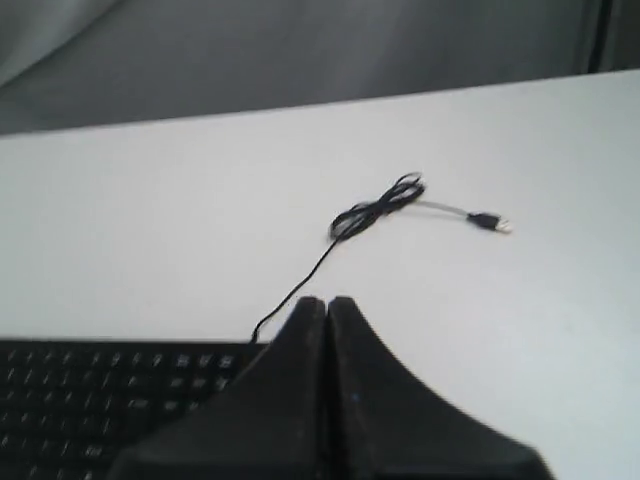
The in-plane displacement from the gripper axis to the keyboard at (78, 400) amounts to 19.6 cm to the left and 20.7 cm down.
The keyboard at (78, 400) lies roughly 36.7 cm from the fingertips.
